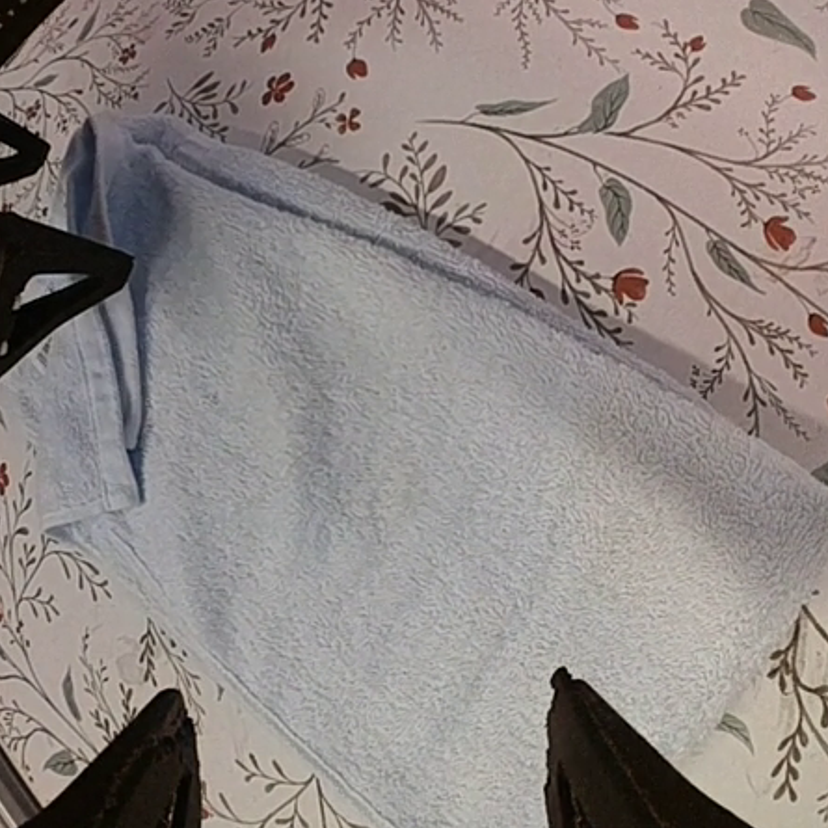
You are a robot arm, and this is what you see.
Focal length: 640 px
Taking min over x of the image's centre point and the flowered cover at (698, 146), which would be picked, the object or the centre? the centre
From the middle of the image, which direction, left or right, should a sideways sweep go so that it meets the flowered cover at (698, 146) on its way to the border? right
